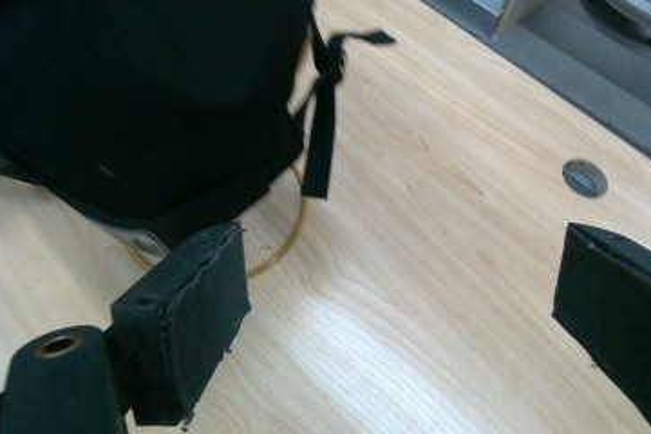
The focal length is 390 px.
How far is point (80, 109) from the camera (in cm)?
14.7
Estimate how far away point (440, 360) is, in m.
0.305
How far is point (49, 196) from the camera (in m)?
0.329
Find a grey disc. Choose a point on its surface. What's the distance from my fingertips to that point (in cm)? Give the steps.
Where the fingertips would meet: at (397, 239), depth ≈ 11.2 cm
Grey disc: at (584, 178), depth ≈ 41.4 cm
Ahead = object depth - fingertip depth = 41.4 - 11.2 = 30.2 cm
Right of the fingertips ≈ 22.2 cm
Down from the fingertips ≈ -4.7 cm
Distance = √(ahead² + right² + down²) = √(30.2² + 22.2² + (-4.7)²) = 37.8 cm
